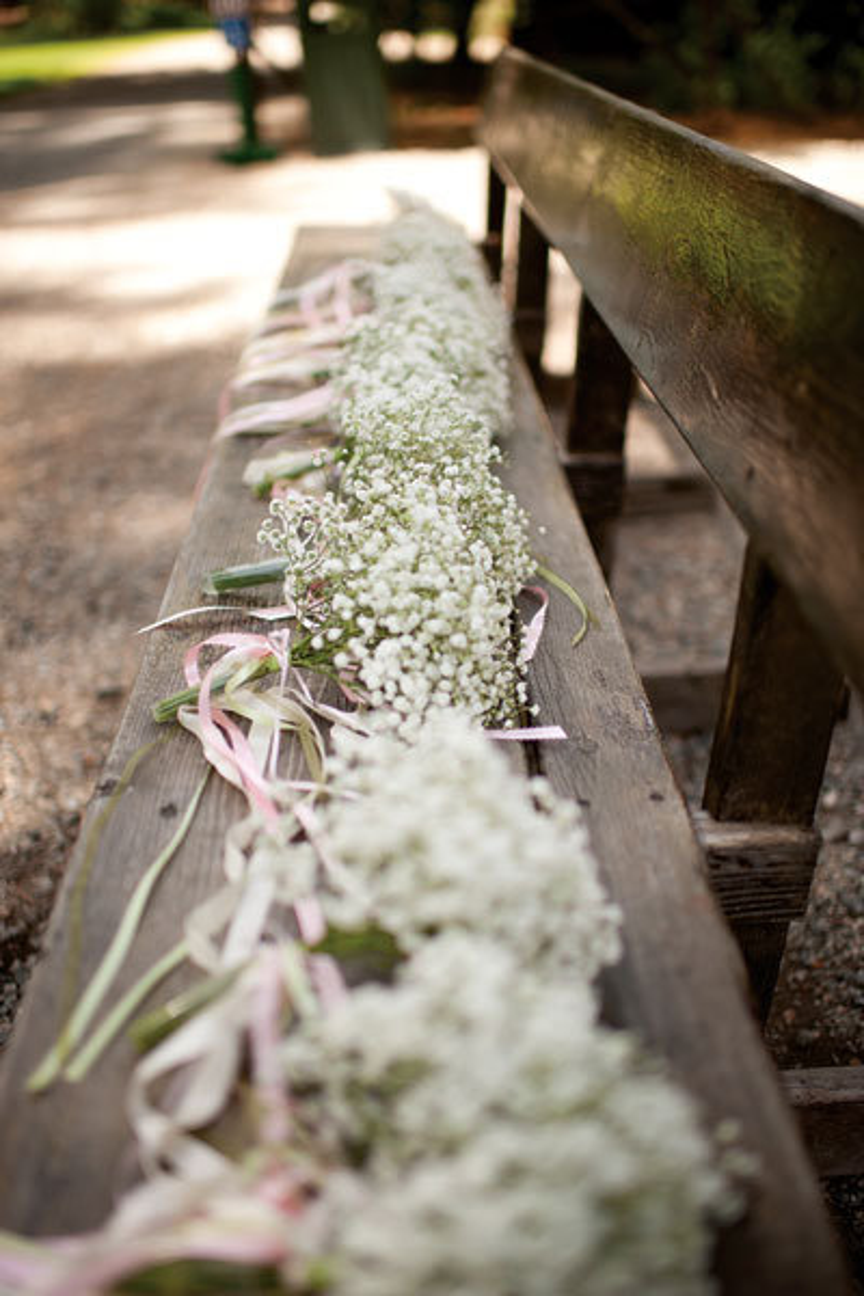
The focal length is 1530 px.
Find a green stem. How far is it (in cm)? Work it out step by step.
Pixel: (113, 955)
Opposite edges: (39, 1089), (208, 770)
Apparent span = √((208 - 39)² + (1089 - 770)²) = 361 px
Actual span ≈ 15.0 cm
Depth = focal length · actual span / apparent span = 1530 · 15.0 / 361 = 63.6 cm
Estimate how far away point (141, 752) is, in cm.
76.5
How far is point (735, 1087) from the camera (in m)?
0.604
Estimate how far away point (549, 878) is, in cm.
59.6
